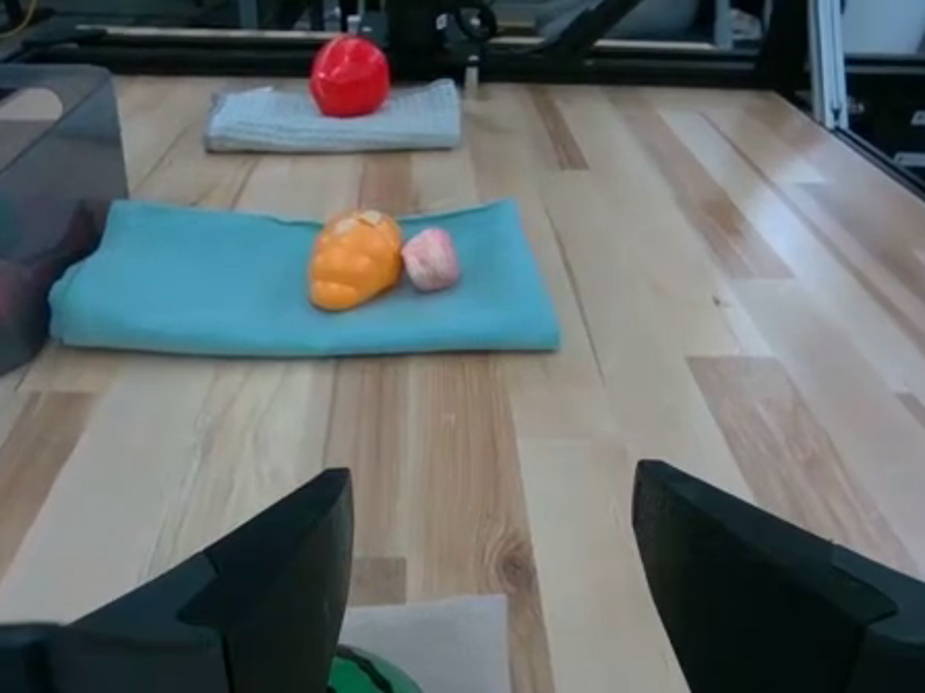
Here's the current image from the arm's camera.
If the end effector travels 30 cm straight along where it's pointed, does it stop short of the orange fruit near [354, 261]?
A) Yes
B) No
B) No
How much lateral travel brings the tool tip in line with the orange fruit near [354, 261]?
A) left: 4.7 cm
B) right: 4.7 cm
A) left: 4.7 cm
